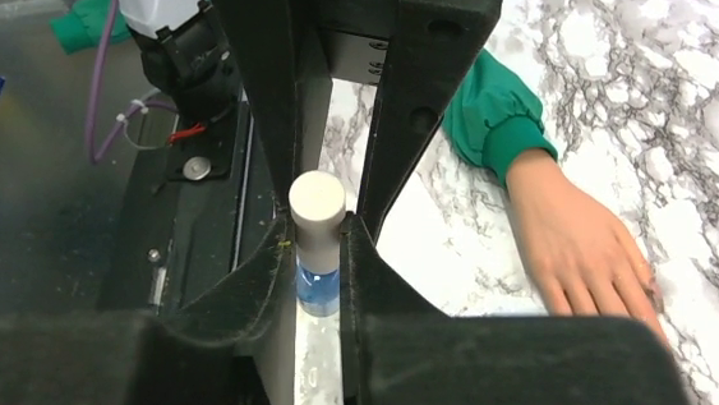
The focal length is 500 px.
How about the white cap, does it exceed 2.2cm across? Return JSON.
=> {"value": false}
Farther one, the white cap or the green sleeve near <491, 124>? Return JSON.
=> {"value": "green sleeve"}
